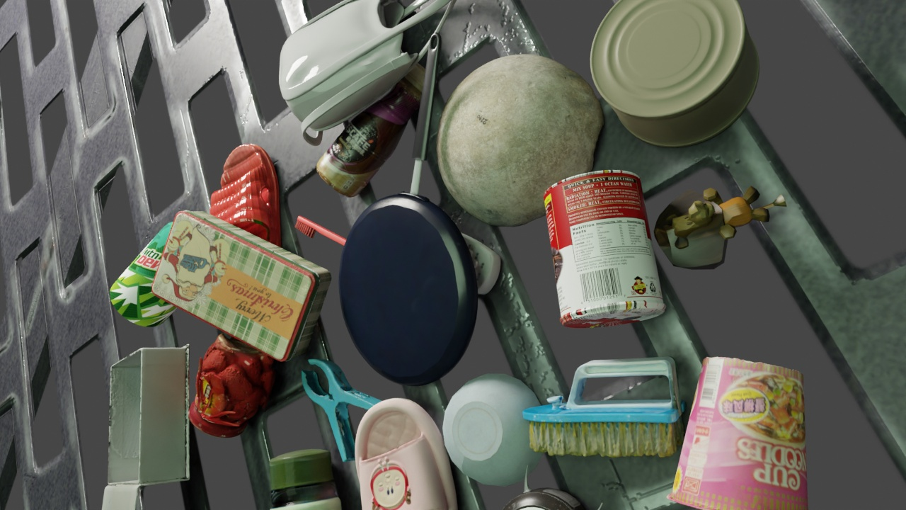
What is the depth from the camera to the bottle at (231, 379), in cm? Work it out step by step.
Edges: (248, 345), (210, 435)
Physical size across the line of sight ≈ 11.5 cm
Apparent size = √((248 - 210)² + (435 - 345)²) = 98 px
Focal length ≈ 650 px
Depth = focal length · physical size / apparent size = 650 · 11.5 / 98 = 76.3 cm
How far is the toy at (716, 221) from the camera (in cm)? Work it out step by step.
Edges: (669, 261), (753, 186)
Physical size across the line of sight ≈ 9.2 cm
Apparent size = √((753 - 669)² + (261 - 186)²) = 113 px
Depth = focal length · physical size / apparent size = 650 · 9.2 / 113 = 52.9 cm
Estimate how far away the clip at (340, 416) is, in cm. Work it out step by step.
Edges: (303, 370), (352, 460)
Physical size across the line of sight ≈ 11.5 cm
Apparent size = √((352 - 303)² + (460 - 370)²) = 102 px
Depth = focal length · physical size / apparent size = 650 · 11.5 / 102 = 73.3 cm
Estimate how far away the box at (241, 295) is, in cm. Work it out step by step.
Edges: (164, 244), (318, 319)
Physical size across the line of sight ≈ 20.2 cm
Apparent size = √((318 - 164)² + (319 - 244)²) = 171 px
Depth = focal length · physical size / apparent size = 650 · 20.2 / 171 = 76.8 cm
